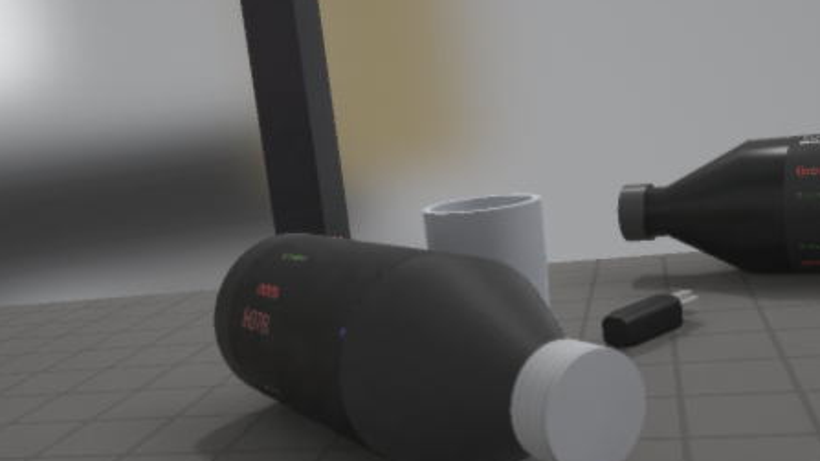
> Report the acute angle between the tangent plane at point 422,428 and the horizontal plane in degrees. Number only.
76
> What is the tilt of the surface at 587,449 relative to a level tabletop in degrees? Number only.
90
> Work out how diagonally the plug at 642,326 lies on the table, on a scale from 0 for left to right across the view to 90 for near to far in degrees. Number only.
40
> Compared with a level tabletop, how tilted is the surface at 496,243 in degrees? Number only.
89
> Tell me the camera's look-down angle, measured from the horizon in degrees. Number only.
8
